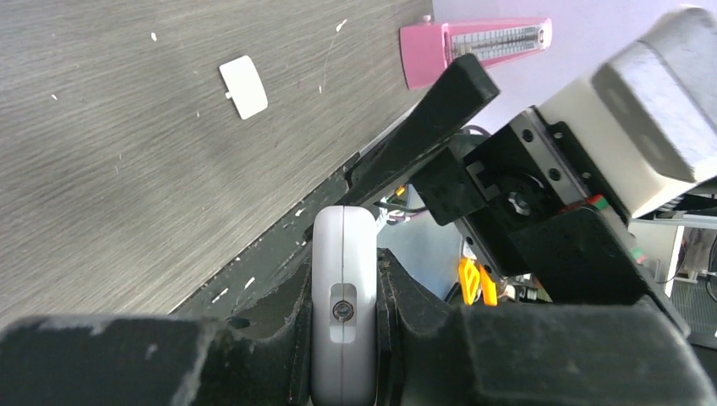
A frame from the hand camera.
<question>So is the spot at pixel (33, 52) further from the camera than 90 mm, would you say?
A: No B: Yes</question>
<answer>B</answer>
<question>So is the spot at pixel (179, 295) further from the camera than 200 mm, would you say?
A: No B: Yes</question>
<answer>B</answer>
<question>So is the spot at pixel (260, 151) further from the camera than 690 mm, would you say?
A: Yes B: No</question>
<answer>B</answer>
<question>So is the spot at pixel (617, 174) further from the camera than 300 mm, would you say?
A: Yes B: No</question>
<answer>B</answer>
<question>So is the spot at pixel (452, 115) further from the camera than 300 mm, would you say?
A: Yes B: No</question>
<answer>B</answer>
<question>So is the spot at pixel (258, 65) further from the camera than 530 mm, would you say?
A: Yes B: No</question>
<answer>B</answer>
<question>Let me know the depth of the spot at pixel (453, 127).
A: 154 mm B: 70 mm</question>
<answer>A</answer>
